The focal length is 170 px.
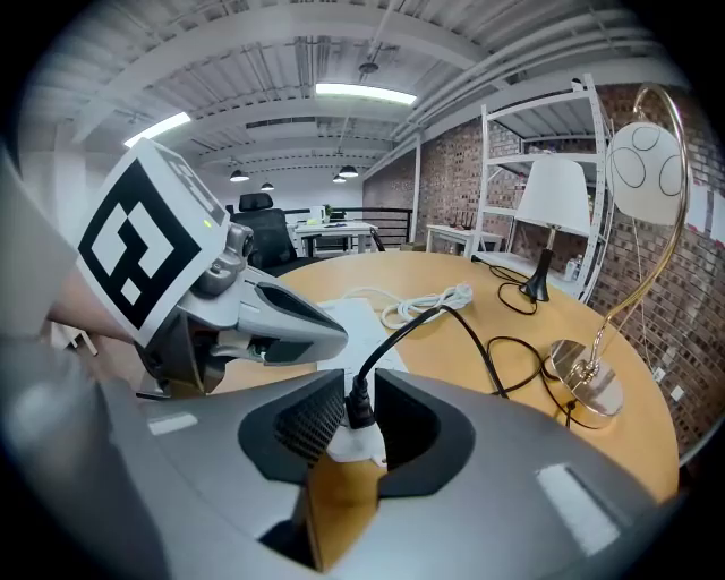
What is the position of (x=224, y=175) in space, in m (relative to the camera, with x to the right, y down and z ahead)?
(-4.155, -3.416, 3.785)

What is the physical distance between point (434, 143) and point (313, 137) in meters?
2.83

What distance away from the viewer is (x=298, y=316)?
0.390 feet

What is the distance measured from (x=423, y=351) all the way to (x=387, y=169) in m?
5.34

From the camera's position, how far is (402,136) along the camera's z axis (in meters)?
2.91

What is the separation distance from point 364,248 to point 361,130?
119.64 inches

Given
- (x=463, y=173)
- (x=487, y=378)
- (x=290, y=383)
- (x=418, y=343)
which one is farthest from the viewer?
(x=463, y=173)

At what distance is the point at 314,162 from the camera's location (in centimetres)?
449.0

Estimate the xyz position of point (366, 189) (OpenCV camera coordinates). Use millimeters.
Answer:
(154, -3156, 5072)

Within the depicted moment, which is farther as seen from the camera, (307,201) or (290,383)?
(307,201)

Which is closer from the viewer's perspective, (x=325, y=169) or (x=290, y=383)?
(x=290, y=383)

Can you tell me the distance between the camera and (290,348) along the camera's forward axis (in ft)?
0.34

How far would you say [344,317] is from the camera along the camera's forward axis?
0.24 meters

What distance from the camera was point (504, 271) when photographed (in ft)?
1.73

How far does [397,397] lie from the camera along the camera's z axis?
75 mm

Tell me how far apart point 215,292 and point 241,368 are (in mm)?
173

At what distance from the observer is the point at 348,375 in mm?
155
